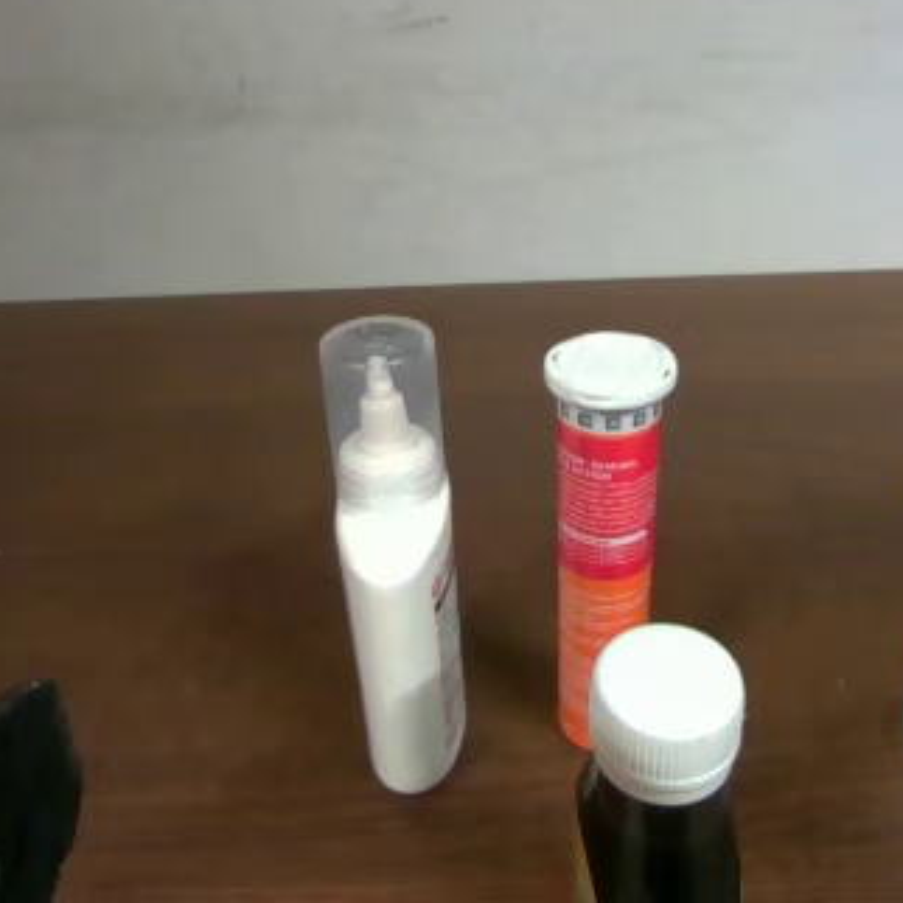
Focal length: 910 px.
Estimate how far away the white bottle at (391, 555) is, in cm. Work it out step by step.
Real span: about 2.9 cm
Edges: (341, 560), (450, 551)
Span in the image = sqrt((450 - 341)^2 + (560 - 551)^2) = 109 px
Depth = focal length * real span / span in the image = 910 * 2.9 / 109 = 24.2 cm
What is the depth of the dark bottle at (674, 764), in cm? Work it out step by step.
Real span: about 2.8 cm
Edges: (587, 763), (730, 765)
Span in the image = sqrt((730 - 587)^2 + (765 - 763)^2) = 143 px
Depth = focal length * real span / span in the image = 910 * 2.8 / 143 = 17.8 cm
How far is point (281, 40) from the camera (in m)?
0.55
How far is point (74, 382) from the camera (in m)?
0.52
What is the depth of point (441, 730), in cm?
27.6
